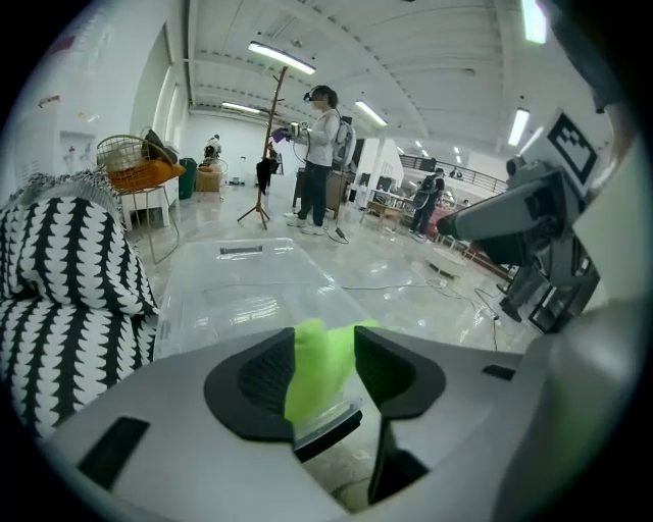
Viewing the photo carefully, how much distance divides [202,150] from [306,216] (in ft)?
16.74

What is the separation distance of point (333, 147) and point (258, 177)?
0.78m

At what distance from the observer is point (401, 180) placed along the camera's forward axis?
16.595 feet

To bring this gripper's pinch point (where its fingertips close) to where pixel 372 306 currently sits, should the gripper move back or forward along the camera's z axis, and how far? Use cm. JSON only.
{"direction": "forward", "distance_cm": 72.0}

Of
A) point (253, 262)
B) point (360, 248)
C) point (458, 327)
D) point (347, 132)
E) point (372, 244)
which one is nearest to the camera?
point (253, 262)

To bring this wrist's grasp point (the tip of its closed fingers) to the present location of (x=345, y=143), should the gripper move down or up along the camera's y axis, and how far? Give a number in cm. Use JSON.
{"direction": "up", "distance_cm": 111.8}

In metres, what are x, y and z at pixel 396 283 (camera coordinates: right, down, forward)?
(0.557, 0.220, 1.129)

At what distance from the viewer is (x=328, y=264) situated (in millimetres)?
1164

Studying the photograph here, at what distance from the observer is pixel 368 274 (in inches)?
45.87

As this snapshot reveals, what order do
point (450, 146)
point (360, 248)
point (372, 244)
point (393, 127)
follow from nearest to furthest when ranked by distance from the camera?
point (360, 248), point (372, 244), point (450, 146), point (393, 127)

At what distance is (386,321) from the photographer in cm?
73.5

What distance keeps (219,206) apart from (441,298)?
2958 millimetres

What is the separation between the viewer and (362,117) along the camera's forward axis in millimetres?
3779

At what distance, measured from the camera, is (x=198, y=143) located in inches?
134.75

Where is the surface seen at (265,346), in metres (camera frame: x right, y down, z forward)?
(-0.034, 0.052, 0.078)

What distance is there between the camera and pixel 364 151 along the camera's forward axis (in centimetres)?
486.2

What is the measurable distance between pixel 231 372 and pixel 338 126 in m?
1.69

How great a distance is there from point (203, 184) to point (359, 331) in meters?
4.29

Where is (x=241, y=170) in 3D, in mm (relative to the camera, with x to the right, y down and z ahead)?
(-3141, -3206, 4957)

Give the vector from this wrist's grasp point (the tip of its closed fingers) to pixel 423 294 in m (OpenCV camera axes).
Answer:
(0.766, 0.247, 0.959)

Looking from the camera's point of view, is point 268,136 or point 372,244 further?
point 372,244

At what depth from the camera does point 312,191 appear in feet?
4.95

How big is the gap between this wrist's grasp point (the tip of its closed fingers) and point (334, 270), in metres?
1.00

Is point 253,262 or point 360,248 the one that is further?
point 360,248

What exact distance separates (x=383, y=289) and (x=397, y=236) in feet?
6.89

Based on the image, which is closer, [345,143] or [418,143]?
[345,143]

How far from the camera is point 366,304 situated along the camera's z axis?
2.748 feet
